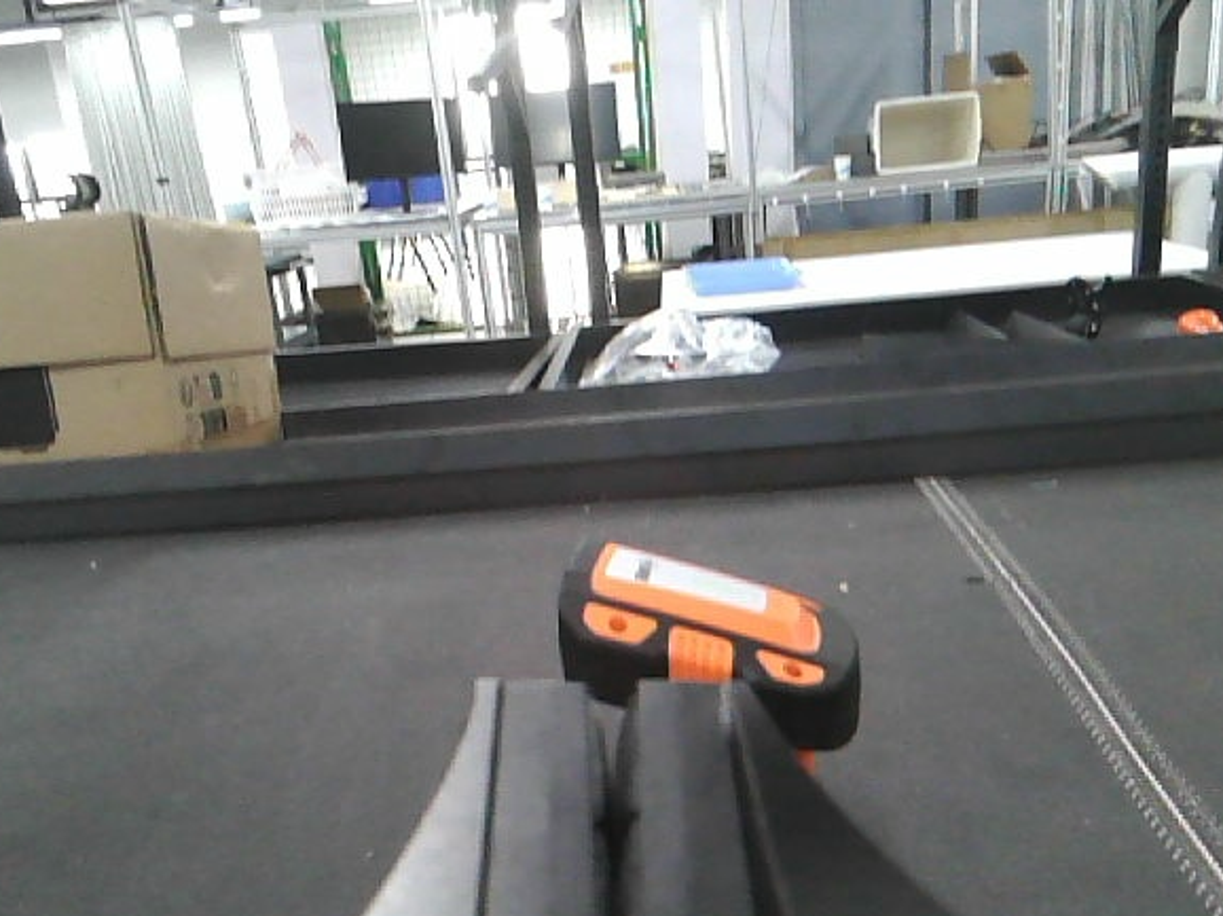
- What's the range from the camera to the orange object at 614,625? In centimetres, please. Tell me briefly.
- About 33.3 cm.
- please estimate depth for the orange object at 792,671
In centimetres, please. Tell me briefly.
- Estimated at 33.1 cm.
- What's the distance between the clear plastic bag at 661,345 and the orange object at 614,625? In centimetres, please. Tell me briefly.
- About 138.4 cm apart.
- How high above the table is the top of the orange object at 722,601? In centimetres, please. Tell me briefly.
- It reaches 18.7 cm.
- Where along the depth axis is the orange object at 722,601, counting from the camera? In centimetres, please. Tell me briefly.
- The depth is 34.7 cm.
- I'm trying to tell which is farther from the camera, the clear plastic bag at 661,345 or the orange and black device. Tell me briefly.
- The clear plastic bag lies farther out.
